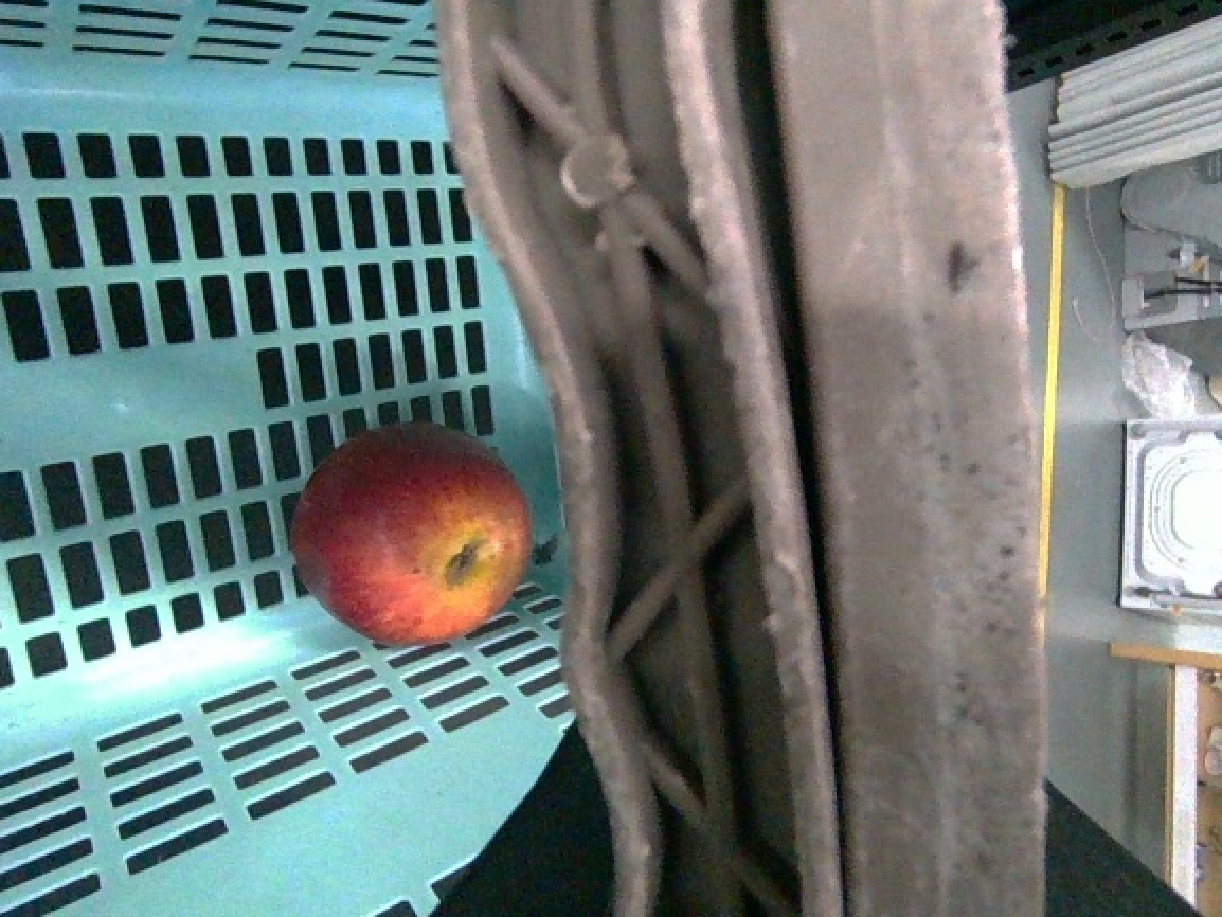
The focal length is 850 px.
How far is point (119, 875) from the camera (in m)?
0.206
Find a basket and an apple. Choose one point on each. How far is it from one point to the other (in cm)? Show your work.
Basket: at (250, 276), depth ≈ 27.8 cm
Apple: at (411, 524), depth ≈ 24.8 cm
Difference in the image plane ≈ 10.1 cm
Depth difference = 27.8 - 24.8 = 3.0 cm
Straight-line distance = √(difference in the image plane² + depth difference²) = √(10.1² + 3.0²) = 10.5 cm
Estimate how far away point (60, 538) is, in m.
0.254
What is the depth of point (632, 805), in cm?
6.2
